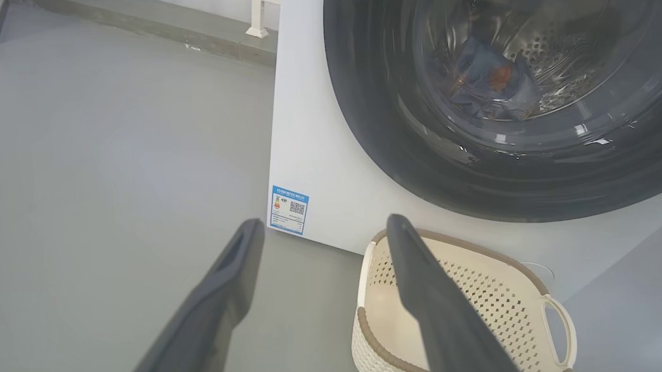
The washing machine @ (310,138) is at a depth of 468 mm.
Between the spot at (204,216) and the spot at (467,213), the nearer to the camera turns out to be the spot at (467,213).
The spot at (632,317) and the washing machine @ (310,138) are 799 mm apart.
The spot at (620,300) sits 667 mm from the camera.
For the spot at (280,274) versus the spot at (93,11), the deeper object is the spot at (93,11).
